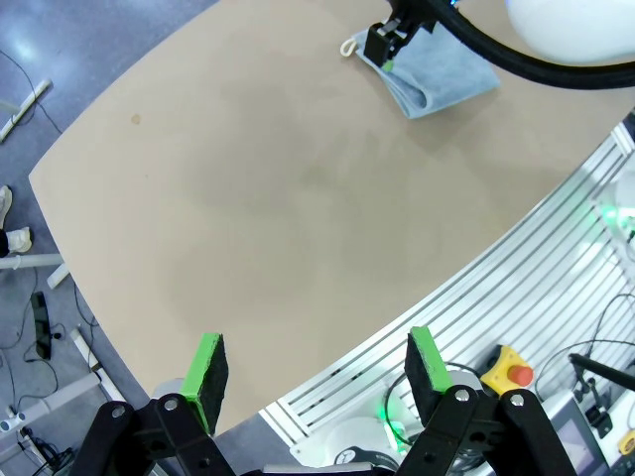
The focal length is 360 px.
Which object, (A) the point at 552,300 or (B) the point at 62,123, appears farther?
(B) the point at 62,123

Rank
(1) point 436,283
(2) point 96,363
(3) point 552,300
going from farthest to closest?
(2) point 96,363 > (3) point 552,300 > (1) point 436,283

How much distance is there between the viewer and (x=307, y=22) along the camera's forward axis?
50.7cm

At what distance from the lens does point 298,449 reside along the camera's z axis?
0.637 meters

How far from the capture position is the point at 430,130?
49.8 cm

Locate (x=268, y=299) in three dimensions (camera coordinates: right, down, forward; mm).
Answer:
(-69, 79, 510)

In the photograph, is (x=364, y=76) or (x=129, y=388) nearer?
(x=364, y=76)

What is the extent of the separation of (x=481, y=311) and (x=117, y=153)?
27.90 inches

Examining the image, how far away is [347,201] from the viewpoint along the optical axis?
1.656 ft

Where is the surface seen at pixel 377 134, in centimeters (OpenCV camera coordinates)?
(8.8, -16.0, 50.2)

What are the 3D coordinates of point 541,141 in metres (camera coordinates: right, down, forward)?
(0.363, -0.168, 0.489)

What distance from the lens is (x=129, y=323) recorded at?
1.703ft

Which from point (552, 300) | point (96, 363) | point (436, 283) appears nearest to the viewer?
point (436, 283)

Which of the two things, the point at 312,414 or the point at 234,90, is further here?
the point at 312,414

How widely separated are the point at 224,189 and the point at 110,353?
4.501 feet

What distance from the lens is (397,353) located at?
638 mm

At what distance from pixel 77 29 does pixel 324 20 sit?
1.855 metres

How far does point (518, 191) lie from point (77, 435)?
220.9 cm

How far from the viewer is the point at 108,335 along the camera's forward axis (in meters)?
0.520

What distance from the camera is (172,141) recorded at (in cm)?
51.7

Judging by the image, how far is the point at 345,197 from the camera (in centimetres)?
50.5

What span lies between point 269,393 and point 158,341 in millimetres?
192

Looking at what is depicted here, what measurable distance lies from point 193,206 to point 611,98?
30.74 inches
